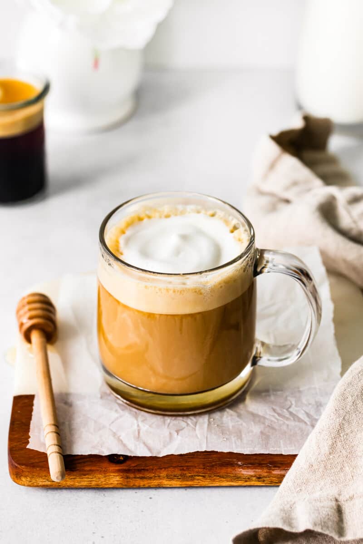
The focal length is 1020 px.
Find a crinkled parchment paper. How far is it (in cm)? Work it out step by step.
Pixel: (215, 430)
Endpoints: (14, 393), (339, 369)
Apparent size = √((339 - 14)² + (393 - 369)²) = 326 px
Real size ≈ 17.9 cm
Depth = focal length × real size / apparent size = 1020 × 17.9 / 326 = 56.0 cm
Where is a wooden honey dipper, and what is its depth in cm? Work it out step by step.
Pixel: (39, 337)
Endpoints: (32, 293), (59, 480)
Apparent size = √((59 - 32)² + (480 - 293)²) = 189 px
Real size ≈ 10.7 cm
Depth = focal length × real size / apparent size = 1020 × 10.7 / 189 = 57.7 cm
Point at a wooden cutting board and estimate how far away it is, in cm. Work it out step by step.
Pixel: (136, 467)
Endpoints: (8, 454), (282, 478)
Apparent size = √((282 - 8)² + (478 - 454)²) = 275 px
Real size ≈ 14.0 cm
Depth = focal length × real size / apparent size = 1020 × 14.0 / 275 = 51.9 cm
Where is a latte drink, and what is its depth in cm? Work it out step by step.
Pixel: (187, 303)
Endpoints: (176, 192), (198, 411)
Apparent size = √((198 - 176)² + (411 - 192)²) = 220 px
Real size ≈ 11.6 cm
Depth = focal length × real size / apparent size = 1020 × 11.6 / 220 = 53.8 cm
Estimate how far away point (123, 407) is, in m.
0.558
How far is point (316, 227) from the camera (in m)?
0.667
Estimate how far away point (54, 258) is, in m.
0.710
